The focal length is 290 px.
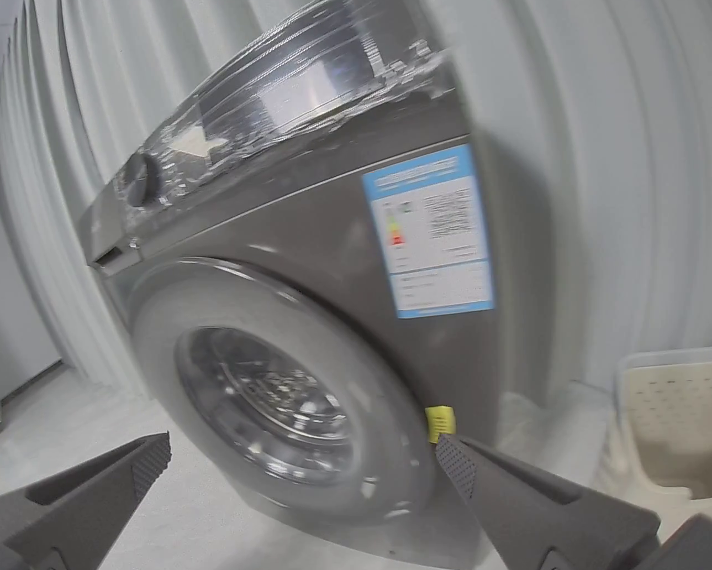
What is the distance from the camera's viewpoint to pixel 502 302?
0.657 ft

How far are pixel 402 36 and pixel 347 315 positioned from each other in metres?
0.203

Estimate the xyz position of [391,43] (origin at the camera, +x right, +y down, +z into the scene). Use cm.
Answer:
(2.7, -14.1, 14.2)

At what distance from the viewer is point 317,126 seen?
17.3 centimetres

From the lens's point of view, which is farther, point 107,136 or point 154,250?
point 107,136

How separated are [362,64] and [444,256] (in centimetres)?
13.3

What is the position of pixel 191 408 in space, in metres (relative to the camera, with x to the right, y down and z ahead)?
(-0.267, 0.208, 0.402)

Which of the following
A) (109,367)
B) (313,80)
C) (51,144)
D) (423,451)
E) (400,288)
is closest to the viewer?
(313,80)

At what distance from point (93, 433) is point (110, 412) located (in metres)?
0.209

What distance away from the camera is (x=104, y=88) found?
0.694 meters

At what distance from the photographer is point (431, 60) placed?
13.9 cm

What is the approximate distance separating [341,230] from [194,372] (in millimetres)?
358

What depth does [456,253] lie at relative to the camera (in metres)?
0.191

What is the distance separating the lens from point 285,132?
0.181m

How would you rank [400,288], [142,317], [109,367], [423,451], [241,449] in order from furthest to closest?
[109,367]
[241,449]
[142,317]
[423,451]
[400,288]

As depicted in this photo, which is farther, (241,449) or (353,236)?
(241,449)

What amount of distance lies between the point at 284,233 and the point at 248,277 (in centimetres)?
6.2

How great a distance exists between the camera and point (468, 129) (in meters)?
0.159

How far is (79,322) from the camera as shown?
1219mm

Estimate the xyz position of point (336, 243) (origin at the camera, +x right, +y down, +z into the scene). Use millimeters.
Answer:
(-15, -31, 216)

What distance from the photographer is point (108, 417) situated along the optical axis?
1.234 meters

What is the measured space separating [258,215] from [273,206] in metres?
0.018

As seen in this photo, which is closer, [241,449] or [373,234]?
[373,234]
